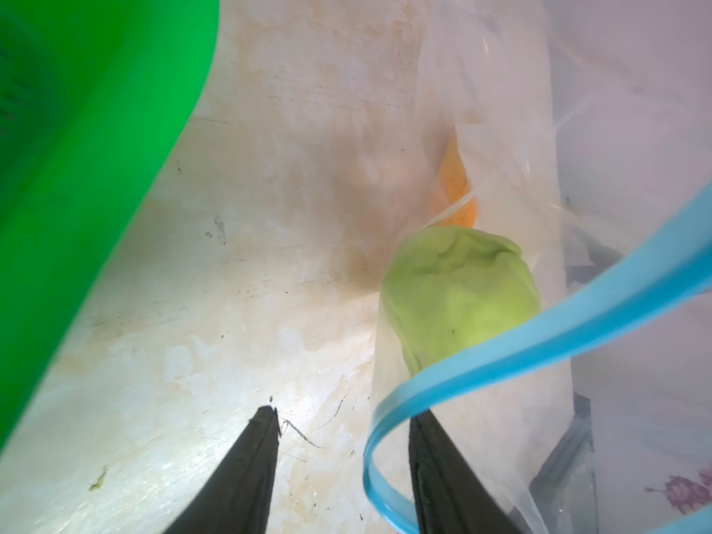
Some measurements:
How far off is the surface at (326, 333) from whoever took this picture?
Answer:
21.2 centimeters
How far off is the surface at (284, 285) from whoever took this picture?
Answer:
19.0 centimeters
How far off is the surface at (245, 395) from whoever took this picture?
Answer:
17.5 centimeters
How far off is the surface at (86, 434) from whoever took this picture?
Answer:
12.8 centimeters
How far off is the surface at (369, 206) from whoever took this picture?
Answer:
23.7 centimeters
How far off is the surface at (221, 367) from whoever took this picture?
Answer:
16.6 centimeters
